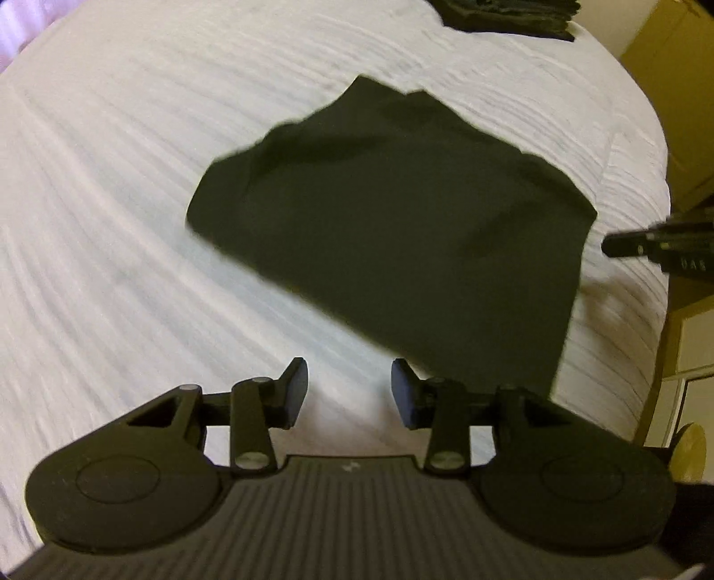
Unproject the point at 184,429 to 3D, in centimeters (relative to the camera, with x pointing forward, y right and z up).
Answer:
(6.9, -4.2, -3.3)

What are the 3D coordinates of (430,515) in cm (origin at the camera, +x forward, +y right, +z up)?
(4.8, 1.3, -3.9)

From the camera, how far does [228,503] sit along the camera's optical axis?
0.049 metres

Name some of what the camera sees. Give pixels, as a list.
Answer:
- dark folded garment (393,214)
- bed (134,260)
- white bedspread (112,223)

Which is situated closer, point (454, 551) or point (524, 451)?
point (454, 551)

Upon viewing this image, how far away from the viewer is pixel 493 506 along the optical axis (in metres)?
0.047

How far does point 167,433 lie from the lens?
65mm

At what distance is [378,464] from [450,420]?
2.6 centimetres

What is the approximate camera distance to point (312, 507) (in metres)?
0.050

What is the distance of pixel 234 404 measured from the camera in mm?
84

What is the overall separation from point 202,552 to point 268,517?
0.014 metres

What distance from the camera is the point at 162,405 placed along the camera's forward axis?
79 millimetres

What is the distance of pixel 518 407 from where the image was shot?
79mm

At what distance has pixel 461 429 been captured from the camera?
0.075 meters

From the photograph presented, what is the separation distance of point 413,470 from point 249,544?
3.6 centimetres
